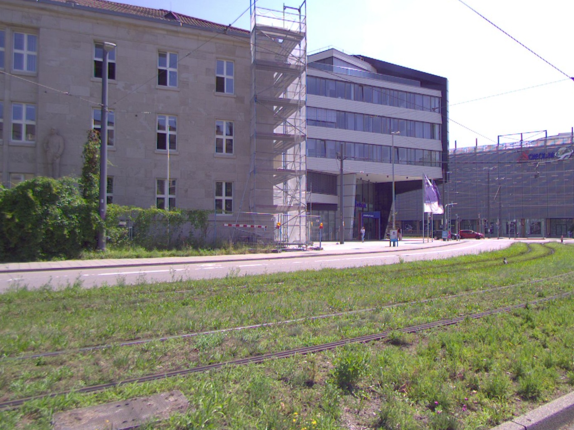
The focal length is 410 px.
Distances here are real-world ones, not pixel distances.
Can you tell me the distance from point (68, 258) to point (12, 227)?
229cm

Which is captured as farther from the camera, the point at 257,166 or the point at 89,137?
the point at 257,166

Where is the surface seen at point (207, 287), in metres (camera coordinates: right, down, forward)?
(-1.79, 1.58, 9.36)

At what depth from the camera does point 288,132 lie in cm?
2401

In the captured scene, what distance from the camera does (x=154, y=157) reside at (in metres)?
23.1

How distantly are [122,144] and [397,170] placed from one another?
39.2m

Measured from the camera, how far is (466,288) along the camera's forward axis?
9.40 m

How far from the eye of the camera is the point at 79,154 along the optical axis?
1873 centimetres

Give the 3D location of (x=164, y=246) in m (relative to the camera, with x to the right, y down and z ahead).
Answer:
(-5.68, 1.38, 19.31)

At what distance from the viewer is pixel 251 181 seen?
2311cm

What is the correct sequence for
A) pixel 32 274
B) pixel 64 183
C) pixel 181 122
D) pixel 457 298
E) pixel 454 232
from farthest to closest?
1. pixel 454 232
2. pixel 181 122
3. pixel 64 183
4. pixel 32 274
5. pixel 457 298

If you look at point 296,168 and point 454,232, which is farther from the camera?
point 454,232

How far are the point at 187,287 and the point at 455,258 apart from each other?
520 inches

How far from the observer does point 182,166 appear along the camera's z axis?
77.3 feet

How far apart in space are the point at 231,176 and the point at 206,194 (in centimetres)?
181

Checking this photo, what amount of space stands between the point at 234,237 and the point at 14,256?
36.0 feet

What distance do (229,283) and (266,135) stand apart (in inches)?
608

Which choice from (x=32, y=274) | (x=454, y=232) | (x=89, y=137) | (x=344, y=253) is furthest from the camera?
(x=454, y=232)

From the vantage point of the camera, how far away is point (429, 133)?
56.3m

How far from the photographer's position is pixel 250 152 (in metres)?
24.0

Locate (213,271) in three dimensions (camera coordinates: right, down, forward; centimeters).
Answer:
(-234, 174, 1324)

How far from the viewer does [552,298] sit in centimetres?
763

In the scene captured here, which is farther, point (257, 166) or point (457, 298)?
point (257, 166)
